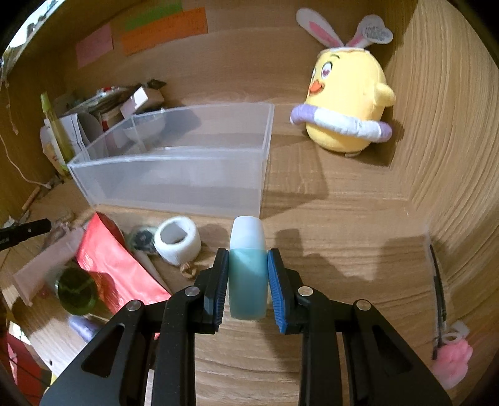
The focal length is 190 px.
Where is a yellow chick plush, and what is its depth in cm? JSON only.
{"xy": [349, 95], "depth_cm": 19.1}
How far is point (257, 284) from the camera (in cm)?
10.7
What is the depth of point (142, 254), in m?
0.154
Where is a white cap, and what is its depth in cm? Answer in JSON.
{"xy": [246, 234], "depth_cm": 12.4}
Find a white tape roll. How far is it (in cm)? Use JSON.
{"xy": [172, 247], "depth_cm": 14.2}
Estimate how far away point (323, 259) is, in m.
0.153
